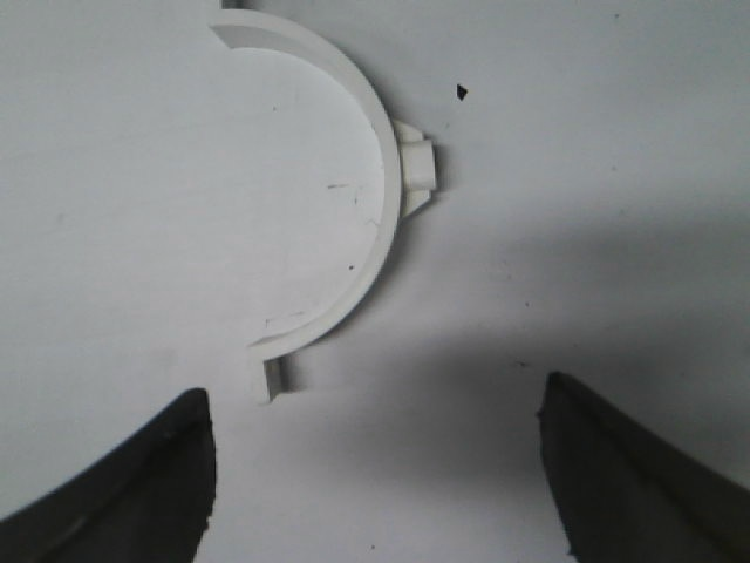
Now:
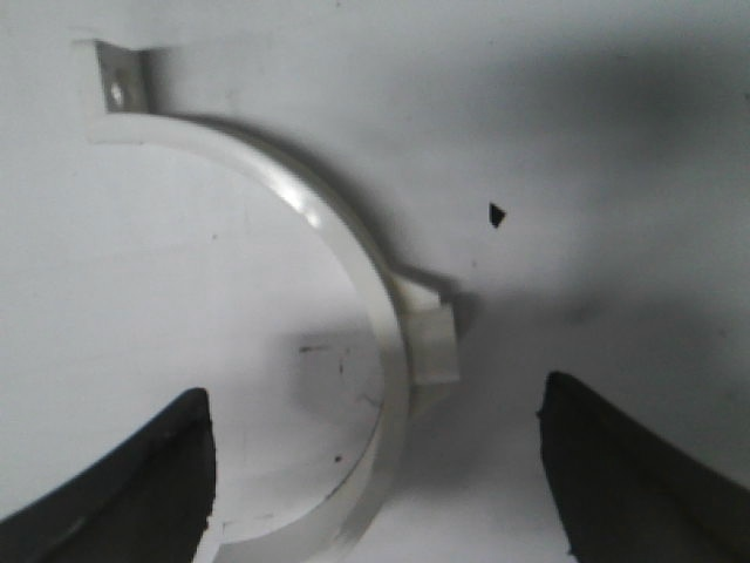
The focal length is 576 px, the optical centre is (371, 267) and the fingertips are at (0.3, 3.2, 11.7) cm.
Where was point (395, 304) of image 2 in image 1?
[394, 135]
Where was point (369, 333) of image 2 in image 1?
[377, 173]
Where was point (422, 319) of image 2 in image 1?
[411, 146]
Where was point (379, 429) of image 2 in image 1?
[379, 238]
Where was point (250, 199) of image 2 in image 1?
[302, 80]
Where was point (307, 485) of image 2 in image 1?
[328, 287]
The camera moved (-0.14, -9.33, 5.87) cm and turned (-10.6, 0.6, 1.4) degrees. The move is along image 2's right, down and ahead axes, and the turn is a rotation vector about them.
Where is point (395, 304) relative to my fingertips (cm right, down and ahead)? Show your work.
Same point in image 1: (394, 135)
Lens distortion: small
Corrected for the turn = (394, 135) rotated by (10.6, -0.6, -1.4) degrees = (384, 16)
Shift in y = 16 - 304 = -288 px
Pixels from centre = 16 - 267 = -251 px
Depth = (focal length * move down - pixels from centre * move ahead) / shift = (576 * (-9.33) - (-251) * 5.87) / (-288) = (-5374.08 - (-1473.37)) / (-288) = -3900.71 / (-288) = 13.5 cm
Right of the camera = (x - centre x) * depth / focal length = (395 - 371) * 13.5 / 576 = 0.6 cm
Down from the camera = (y - centre y) * depth / focal length = (304 - 267) * 13.5 / 576 = 0.9 cm
Offset = (right, down, depth) - fingertips = (0.6, 0.9, 13.5) - (0.3, 3.2, 11.7) = (0.3, -2.3, 1.8) cm
Between the fingers? no
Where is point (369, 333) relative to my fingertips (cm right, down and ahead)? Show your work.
Same point in image 1: (377, 173)
Lens distortion: small
Corrected for the turn = (377, 173) rotated by (10.6, -0.6, -1.4) degrees = (367, 59)
Shift in y = 59 - 333 = -274 px
Pixels from centre = 59 - 267 = -208 px
Depth = (focal length * move down - pixels from centre * move ahead) / shift = (576 * (-9.33) - (-208) * 5.87) / (-274) = (-5374.08 - (-1220.96)) / (-274) = -4153.12 / (-274) = 15.2 cm
Right of the camera = (x - centre x) * depth / focal length = (369 - 371) * 15.2 / 576 = -0.1 cm
Down from the camera = (y - centre y) * depth / focal length = (333 - 267) * 15.2 / 576 = 1.7 cm
Offset = (right, down, depth) - fingertips = (-0.1, 1.7, 15.2) - (0.3, 3.2, 11.7) = (-0.4, -1.5, 3.5) cm
Between the fingers? no
